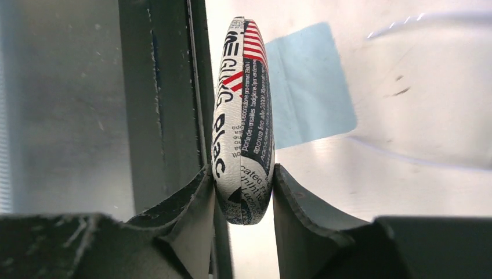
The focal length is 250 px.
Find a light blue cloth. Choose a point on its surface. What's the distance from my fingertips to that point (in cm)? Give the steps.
Where the fingertips would meet: at (241, 170), depth ≈ 14.9 cm
Light blue cloth: at (311, 103), depth ≈ 30.9 cm
Ahead = object depth - fingertip depth = 30.9 - 14.9 = 16.0 cm
Right of the fingertips ≈ 8.6 cm
Down from the fingertips ≈ -6.5 cm
Distance = √(ahead² + right² + down²) = √(16.0² + 8.6² + (-6.5)²) = 19.3 cm
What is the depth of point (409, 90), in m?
0.273
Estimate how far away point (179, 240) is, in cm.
6.1
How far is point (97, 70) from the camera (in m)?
0.431
